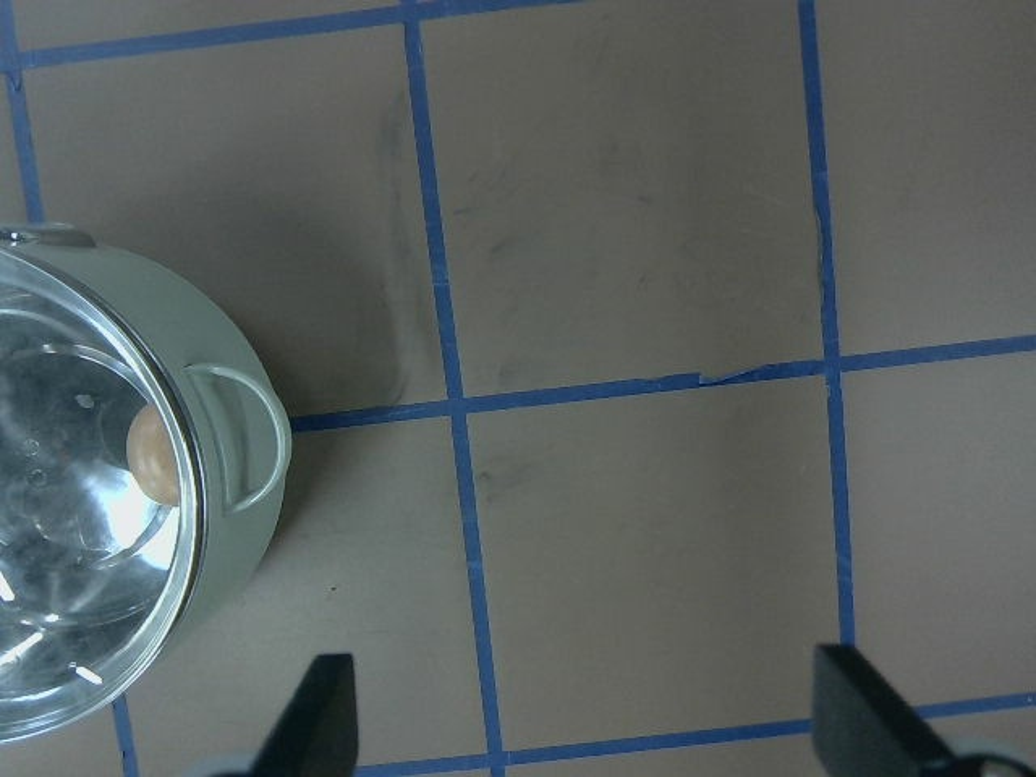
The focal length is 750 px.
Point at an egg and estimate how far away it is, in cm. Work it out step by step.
Position in the image: (149, 454)
Edge pixels: (143, 407), (158, 503)
Size in pixels = √((158 − 143)² + (503 − 407)²) = 97 px
Actual size ≈ 5.2 cm
Depth = focal length × actual size / size in pixels = 750 × 5.2 / 97 = 40.2 cm
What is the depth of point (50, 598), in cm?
41.1
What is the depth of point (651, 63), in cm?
44.8
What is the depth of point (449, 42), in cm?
44.6
